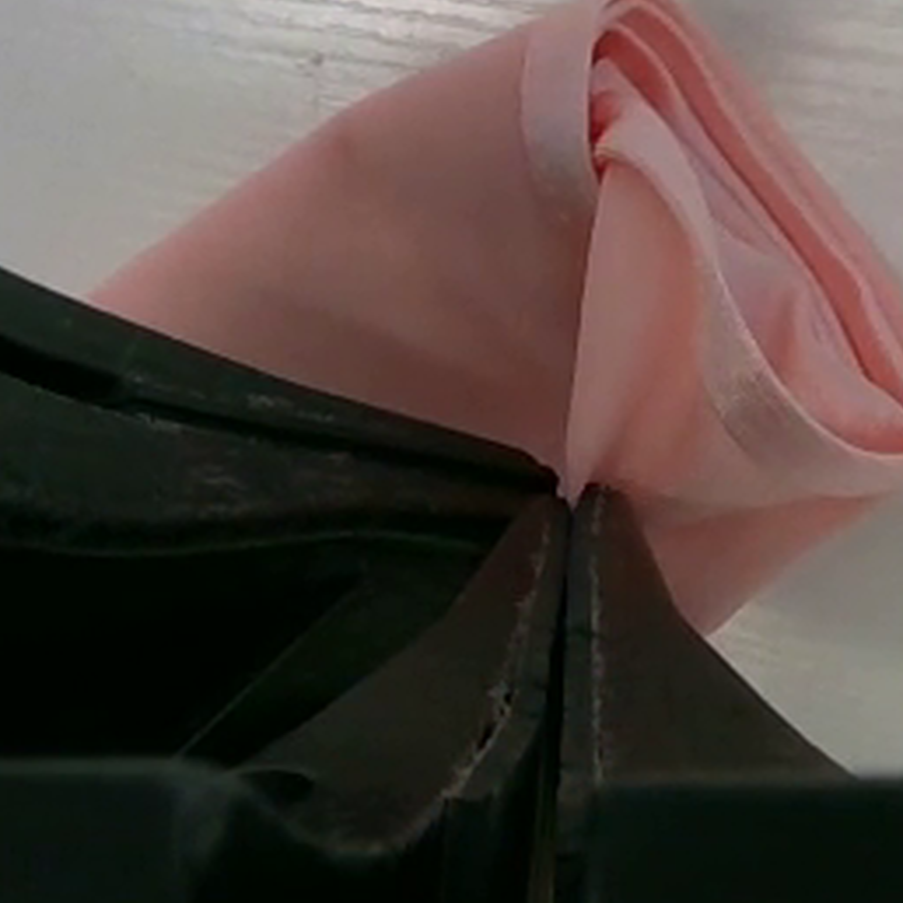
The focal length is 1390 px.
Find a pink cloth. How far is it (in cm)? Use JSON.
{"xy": [561, 250], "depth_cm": 15.6}
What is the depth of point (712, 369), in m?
0.141
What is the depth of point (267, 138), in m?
0.193
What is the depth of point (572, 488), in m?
0.145
